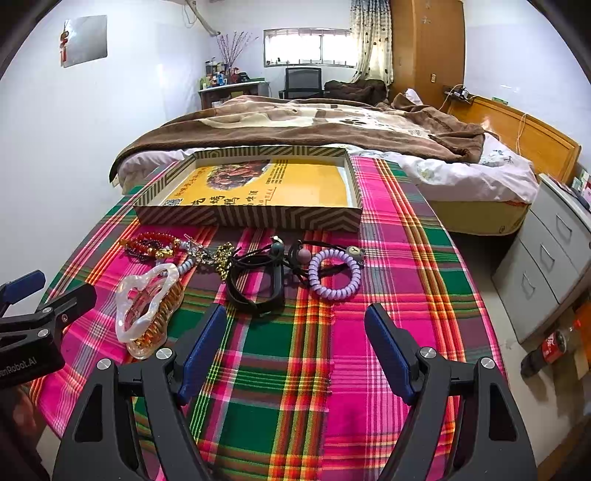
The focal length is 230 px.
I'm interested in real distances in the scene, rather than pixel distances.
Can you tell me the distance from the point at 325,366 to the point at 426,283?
13.6cm

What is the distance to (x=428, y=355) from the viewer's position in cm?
6.8

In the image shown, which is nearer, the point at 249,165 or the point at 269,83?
the point at 249,165

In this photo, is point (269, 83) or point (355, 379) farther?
point (269, 83)

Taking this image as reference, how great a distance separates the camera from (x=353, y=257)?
224 millimetres

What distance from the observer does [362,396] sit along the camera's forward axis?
0.132 m

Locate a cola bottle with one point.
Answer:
[547, 348]

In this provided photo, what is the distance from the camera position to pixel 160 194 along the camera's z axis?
339 mm

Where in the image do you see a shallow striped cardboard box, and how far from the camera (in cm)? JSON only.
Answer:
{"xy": [259, 218], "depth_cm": 26.7}

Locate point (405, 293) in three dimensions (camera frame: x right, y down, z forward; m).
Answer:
(0.108, 0.043, 0.199)

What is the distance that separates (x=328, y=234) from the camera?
266 mm

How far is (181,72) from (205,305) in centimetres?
252.9

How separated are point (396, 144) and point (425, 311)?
2.623ft

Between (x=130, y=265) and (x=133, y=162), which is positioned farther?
(x=133, y=162)

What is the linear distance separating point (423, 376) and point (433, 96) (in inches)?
91.66

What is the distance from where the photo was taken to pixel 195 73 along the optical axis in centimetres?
181.1

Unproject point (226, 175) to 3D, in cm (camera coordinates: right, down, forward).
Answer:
(-12.5, -13.6, 39.4)

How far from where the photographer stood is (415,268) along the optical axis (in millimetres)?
223

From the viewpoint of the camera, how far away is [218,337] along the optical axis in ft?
0.320
